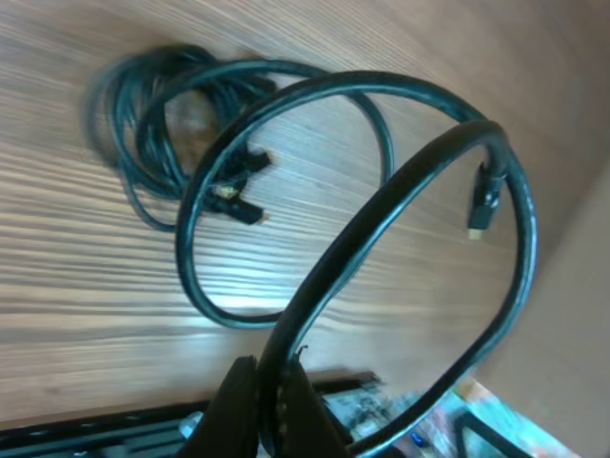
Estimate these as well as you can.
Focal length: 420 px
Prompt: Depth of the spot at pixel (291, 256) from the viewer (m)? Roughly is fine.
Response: 0.41

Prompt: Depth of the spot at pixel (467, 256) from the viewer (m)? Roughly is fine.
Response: 0.62

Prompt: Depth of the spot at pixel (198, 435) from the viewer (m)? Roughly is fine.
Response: 0.06

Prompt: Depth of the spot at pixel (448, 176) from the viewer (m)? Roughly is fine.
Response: 0.51

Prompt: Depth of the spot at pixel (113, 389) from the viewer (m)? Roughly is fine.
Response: 0.36

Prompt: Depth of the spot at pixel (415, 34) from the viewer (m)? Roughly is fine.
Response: 0.38

